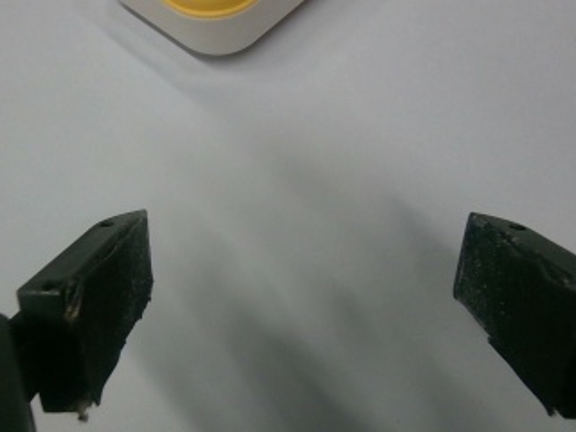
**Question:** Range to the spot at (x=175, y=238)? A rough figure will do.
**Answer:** Around 14 centimeters.

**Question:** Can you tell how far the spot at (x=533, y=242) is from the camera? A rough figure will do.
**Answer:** Around 8 centimeters.

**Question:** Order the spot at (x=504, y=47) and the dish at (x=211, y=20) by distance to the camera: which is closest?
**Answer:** The dish at (x=211, y=20).

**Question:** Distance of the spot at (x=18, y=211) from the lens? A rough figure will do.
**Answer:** Around 15 centimeters.

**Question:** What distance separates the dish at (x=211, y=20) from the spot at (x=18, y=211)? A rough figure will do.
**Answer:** Around 11 centimeters.

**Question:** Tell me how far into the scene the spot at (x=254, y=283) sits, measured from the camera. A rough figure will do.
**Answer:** Around 14 centimeters.

